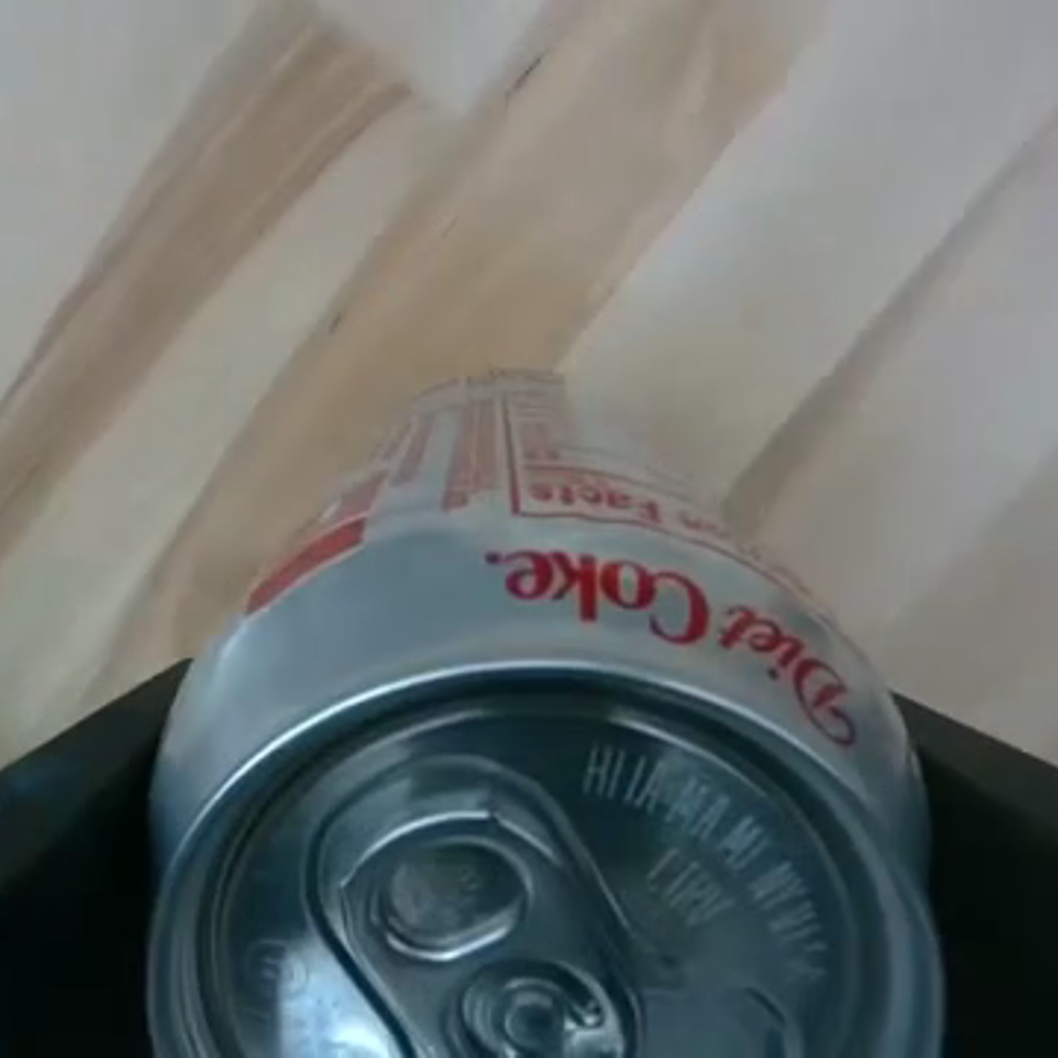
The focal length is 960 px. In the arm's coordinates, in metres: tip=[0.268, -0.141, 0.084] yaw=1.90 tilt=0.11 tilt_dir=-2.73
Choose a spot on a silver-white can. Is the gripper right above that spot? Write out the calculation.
Silver-white can: at (539, 812)
Where the gripper would land: (507, 703)
Gap right in the picture ≈ -0.001 m
Gap up in the picture ≈ 0.010 m, ignoring height (the point only appears below the landing spot because of the viewpoint)
Picture right, in the arm's axes = (cos(yaw), sin(yaw)) = (cos(1.90), sin(1.90)) = (-0.323, 0.946)
Picture up, in the arm's axes = (-sin(yaw), cos(yaw)) = (-0.946, -0.323)
Move = gap right × picture right + gap up × picture up = -0.001 × (-0.323, 0.946) + 0.010 × (-0.946, -0.323) = (-0.009, -0.004) m
Goal = tip + move = (0.268, -0.141) + (-0.009, -0.004) = (0.259, -0.145) m
Length of the move = √((-0.009)² + (-0.004)²) = 0.010 m
Lined up (within 0.02 m)? 0.010 < 0.02, so yes
